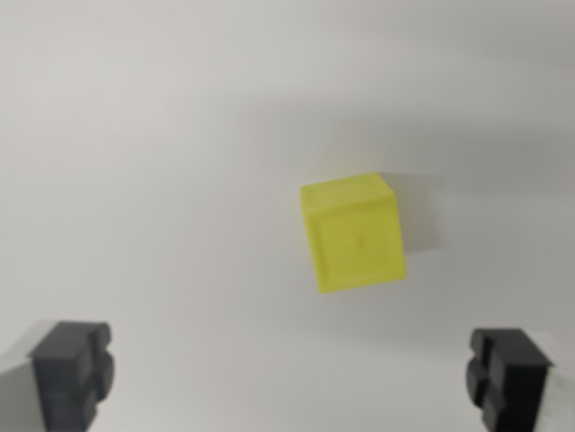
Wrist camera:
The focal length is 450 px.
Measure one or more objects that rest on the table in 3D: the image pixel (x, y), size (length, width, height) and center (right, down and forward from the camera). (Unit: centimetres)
- yellow cube: [355, 239], [5.9, 5.4, 5.0], [4.1, 0.7, 29.1] cm

